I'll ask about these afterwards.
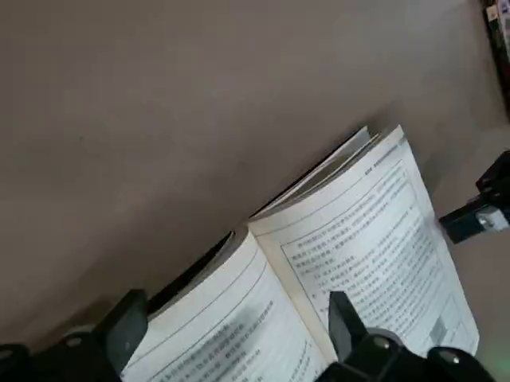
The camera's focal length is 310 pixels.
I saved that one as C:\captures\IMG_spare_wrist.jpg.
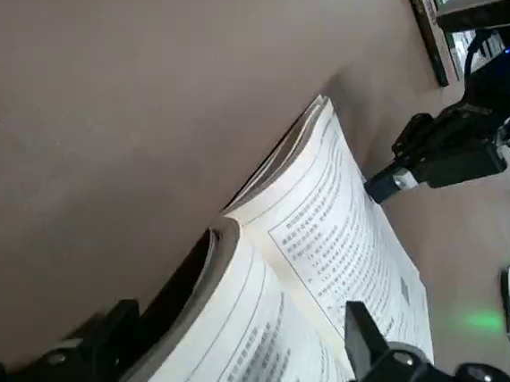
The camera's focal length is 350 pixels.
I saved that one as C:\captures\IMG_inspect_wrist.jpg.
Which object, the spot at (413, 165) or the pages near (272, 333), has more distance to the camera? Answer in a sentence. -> Of the spot at (413, 165) and the pages near (272, 333), the one with the larger depth is the spot at (413, 165).
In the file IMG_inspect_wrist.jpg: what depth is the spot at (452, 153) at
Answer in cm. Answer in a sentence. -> In camera coordinates, the spot at (452, 153) has a depth of 26.5 centimeters.
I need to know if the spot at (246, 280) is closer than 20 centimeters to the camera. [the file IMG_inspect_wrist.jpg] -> Yes
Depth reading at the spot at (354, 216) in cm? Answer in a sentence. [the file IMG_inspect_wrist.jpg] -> The spot at (354, 216) is at a depth of 25.2 centimeters.
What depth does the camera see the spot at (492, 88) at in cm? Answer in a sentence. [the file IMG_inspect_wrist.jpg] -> The camera sees the spot at (492, 88) at a depth of 27.5 centimeters.
